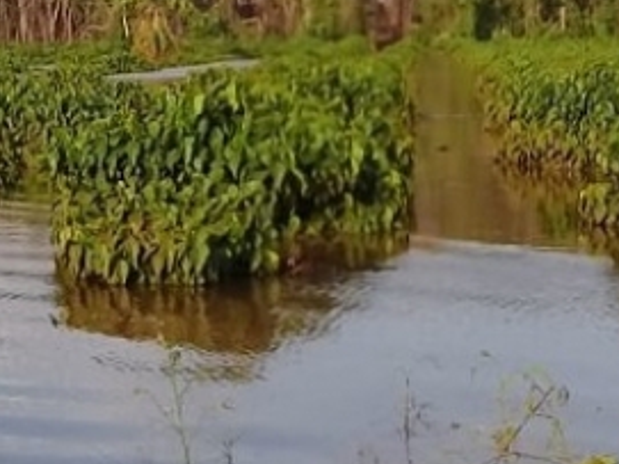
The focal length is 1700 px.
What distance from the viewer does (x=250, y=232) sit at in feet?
43.4

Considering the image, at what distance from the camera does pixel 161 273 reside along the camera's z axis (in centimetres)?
1269

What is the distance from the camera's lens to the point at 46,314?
11.9m

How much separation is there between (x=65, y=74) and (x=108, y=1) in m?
40.5

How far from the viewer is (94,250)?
12750 mm

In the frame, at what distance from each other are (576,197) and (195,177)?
22.5 ft

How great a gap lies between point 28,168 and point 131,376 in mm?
11301

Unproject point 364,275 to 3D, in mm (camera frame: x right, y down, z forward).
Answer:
(448, 353, 13895)

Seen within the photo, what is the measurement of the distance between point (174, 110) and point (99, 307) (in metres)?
2.78

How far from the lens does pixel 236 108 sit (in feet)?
49.1

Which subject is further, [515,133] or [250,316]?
[515,133]

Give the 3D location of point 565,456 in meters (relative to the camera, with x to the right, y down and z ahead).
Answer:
(1.12, 0.98, 7.46)

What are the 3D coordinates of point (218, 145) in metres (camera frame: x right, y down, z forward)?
(-0.76, -0.73, 14.24)

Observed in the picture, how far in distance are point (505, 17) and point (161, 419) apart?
6932cm

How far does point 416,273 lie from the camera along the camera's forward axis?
14.1 m

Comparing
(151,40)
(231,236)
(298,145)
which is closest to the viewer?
(231,236)

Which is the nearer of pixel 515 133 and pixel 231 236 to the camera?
pixel 231 236

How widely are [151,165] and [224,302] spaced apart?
6.40 ft

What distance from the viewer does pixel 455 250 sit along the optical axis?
1538 cm

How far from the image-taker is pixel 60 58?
53.1 meters

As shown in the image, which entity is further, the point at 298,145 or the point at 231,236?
the point at 298,145

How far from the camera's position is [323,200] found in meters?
15.6

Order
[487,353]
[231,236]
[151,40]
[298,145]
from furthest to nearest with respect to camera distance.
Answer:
[151,40]
[298,145]
[231,236]
[487,353]
